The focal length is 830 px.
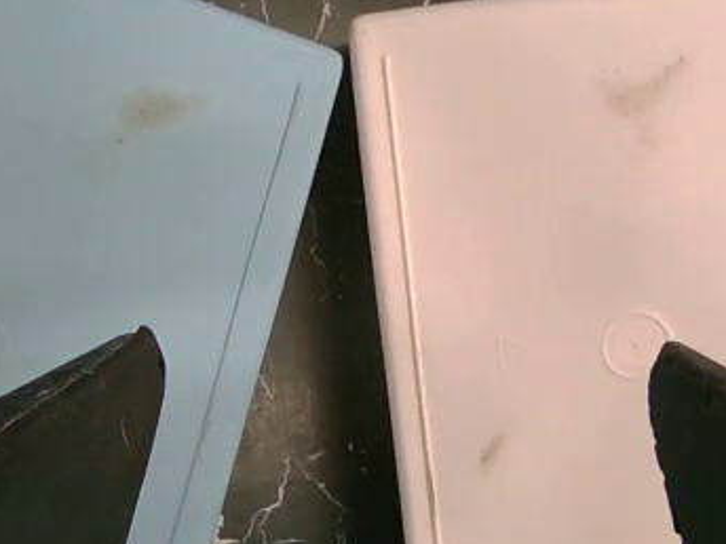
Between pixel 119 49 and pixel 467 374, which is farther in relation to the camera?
pixel 467 374

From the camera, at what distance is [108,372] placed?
0.13 meters

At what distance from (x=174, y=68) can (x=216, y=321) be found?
8.8 cm

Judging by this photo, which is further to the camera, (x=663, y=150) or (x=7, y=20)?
(x=663, y=150)

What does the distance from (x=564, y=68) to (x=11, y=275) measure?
200mm

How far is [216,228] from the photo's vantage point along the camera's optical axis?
11.46 inches

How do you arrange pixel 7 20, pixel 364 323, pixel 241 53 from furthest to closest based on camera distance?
pixel 364 323, pixel 241 53, pixel 7 20

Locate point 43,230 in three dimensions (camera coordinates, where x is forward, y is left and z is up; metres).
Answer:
(0.274, 0.103, 0.013)

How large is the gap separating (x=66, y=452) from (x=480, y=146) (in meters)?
0.21

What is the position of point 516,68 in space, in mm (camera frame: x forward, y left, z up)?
(294, -55, 73)

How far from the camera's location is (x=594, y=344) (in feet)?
0.99

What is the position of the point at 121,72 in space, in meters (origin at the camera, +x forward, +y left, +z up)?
(0.278, 0.080, 0.066)

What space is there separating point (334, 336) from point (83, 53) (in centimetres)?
17.5

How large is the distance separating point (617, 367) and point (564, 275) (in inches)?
1.58

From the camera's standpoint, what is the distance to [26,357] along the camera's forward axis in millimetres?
276

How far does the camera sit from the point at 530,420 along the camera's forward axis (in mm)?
307

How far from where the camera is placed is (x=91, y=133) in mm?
276

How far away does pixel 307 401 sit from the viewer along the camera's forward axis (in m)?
0.39

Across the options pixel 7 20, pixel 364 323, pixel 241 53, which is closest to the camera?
pixel 7 20

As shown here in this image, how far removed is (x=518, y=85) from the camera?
294mm

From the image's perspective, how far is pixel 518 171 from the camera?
0.30 m

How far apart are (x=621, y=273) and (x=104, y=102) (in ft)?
0.62

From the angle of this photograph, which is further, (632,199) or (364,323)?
(364,323)
